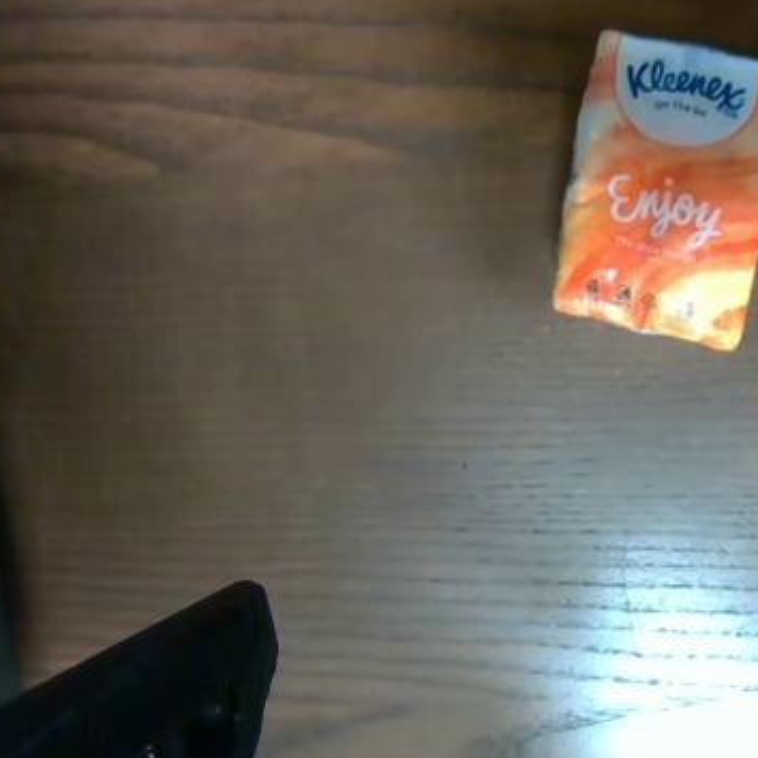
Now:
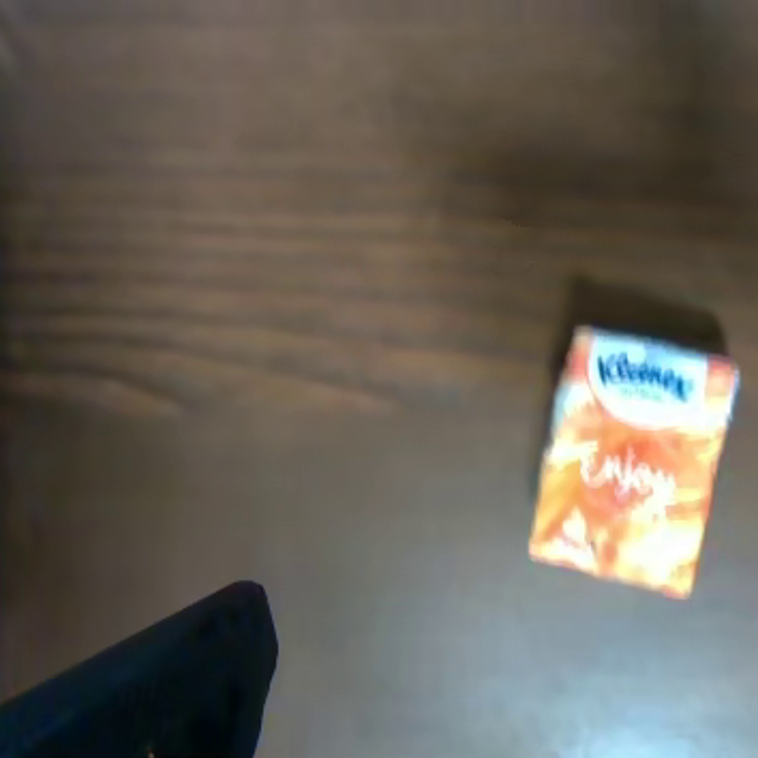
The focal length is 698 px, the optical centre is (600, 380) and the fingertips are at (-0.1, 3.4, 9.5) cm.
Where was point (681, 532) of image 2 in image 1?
[728, 272]
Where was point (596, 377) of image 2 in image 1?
[626, 92]
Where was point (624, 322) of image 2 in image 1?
[657, 29]
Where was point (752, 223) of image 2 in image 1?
out of view
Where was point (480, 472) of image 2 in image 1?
[493, 225]
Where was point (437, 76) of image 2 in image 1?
out of view
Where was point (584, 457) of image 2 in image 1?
[614, 189]
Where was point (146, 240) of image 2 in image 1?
out of view
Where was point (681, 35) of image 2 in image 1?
out of view
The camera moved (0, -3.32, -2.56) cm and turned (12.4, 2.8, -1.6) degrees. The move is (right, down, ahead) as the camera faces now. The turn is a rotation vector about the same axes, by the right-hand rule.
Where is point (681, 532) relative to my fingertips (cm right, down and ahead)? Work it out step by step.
Match in image 1: (728, 272)
Lens distortion: small
Without the rotation = (728, 272) rotated by (-12.4, -2.8, 1.6) degrees = (693, 427)
Parallax in y = 427 − 532 = -105 px
Pixels from centre = 427 − 380 = 47 px
Depth = (focal length × move down − pixels from centre × move ahead) ÷ parallax = (698 × (-3.32) − 47 × (-2.56)) ÷ (-105) = (-2317.36 − (-120.32)) ÷ (-105) = -2197.04 ÷ (-105) = 20.9 cm
Right of the camera = (x − centre x) × depth ÷ focal length = (681 − 600) × 20.9 ÷ 698 = 2.4 cm
Down from the camera = (y − centre y) × depth ÷ focal length = (532 − 380) × 20.9 ÷ 698 = 4.6 cm
From the fingertips = (right, down, depth) − fingertips = (2.4, 4.6, 20.9) − (-0.1, 3.4, 9.5) = (2.5, 1.2, 11.4) cm
Would closing now pinch that exact spot? no
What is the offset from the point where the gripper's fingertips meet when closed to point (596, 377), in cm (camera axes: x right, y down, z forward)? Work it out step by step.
Match in image 1: (626, 92)
Lens distortion: small
Without the rotation = (626, 92) rotated by (-12.4, -2.8, 1.6) degrees = (597, 257)
Parallax in y = 257 − 377 = -120 px
Pixels from centre = 257 − 380 = -123 px
Depth = (focal length × move down − pixels from centre × move ahead) ÷ parallax = (698 × (-3.32) − (-123) × (-2.56)) ÷ (-120) = (-2317.36 − 314.88) ÷ (-120) = -2632.24 ÷ (-120) = 21.9 cm
Right of the camera = (x − centre x) × depth ÷ focal length = (596 − 600) × 21.9 ÷ 698 = -0.1 cm
Down from the camera = (y − centre y) × depth ÷ focal length = (377 − 380) × 21.9 ÷ 698 = -0.1 cm
From the fingertips = (right, down, depth) − fingertips = (-0.1, -0.1, 21.9) − (-0.1, 3.4, 9.5) = (0.0, -3.5, 12.4) cm
Would closing now pinch that exact spot? no
